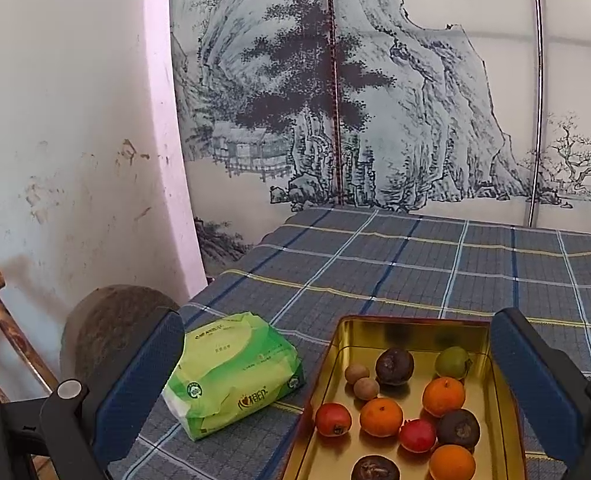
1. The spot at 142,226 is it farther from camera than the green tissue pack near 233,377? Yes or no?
Yes.
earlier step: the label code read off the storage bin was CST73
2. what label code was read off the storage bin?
it was CST73
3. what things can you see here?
a green packet, a tray of fruits, a striped cloth, patterned curtains and gripper fingers
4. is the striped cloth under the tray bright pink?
no, the striped cloth is dark grey with blue, white and yellow lines.
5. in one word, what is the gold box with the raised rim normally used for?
holding
